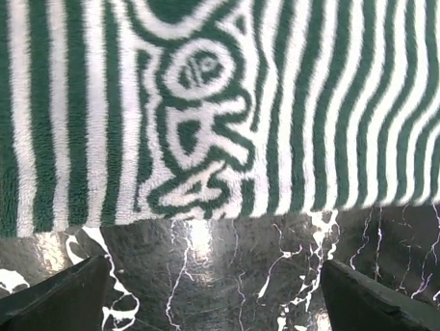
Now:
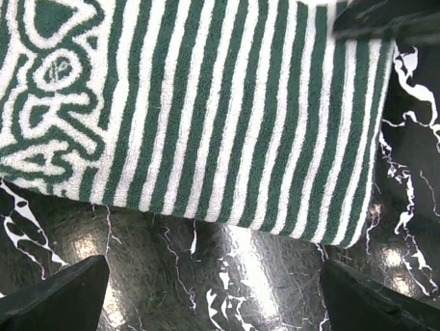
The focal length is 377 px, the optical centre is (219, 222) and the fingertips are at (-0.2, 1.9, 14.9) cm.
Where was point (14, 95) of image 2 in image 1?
[152, 113]
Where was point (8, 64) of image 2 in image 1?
[126, 68]
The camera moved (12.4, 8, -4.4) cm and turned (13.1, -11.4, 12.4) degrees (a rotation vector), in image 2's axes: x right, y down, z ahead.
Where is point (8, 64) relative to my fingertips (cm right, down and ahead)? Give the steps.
Same point in image 1: (126, 68)
Lens distortion: small
Corrected for the turn = (126, 68) rotated by (-13.1, 11.4, -12.4) degrees = (187, 178)
Shift in x = 187 - 8 = 179 px
Pixels from centre = 187 - 219 = -32 px
Depth = (focal length × move right - pixels from centre × move ahead) / shift = (377 × 12.4 - (-32) × (-4.4)) / 179 = (4674.8 - 140.8) / 179 = 4534 / 179 = 25.3 cm
Right of the camera ≈ -14.4 cm
Down from the camera ≈ -10.8 cm
Offset = (right, down, depth) - fingertips = (-14.4, -10.8, 25.3) - (-0.2, 1.9, 14.9) = (-14.2, -12.7, 10.4) cm
Between the fingers? no
